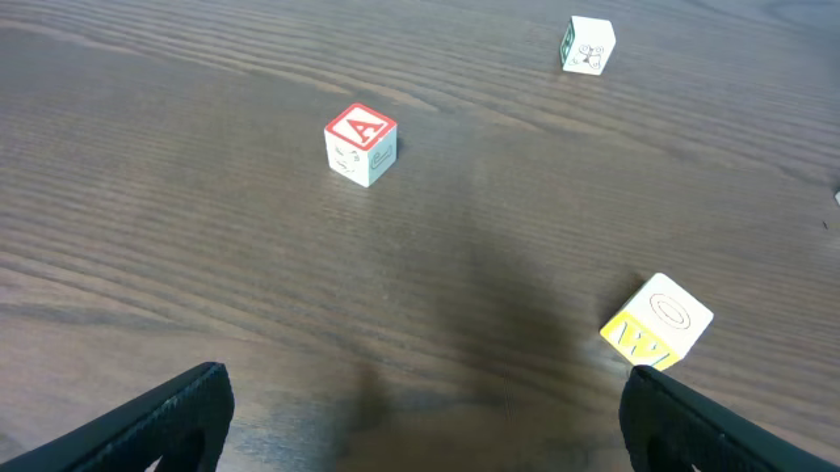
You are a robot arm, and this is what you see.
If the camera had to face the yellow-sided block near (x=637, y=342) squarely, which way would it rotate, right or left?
Right.
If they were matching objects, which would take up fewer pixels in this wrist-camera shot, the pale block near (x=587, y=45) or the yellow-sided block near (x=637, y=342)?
The pale block.
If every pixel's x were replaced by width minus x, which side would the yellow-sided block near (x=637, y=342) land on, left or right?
Left.
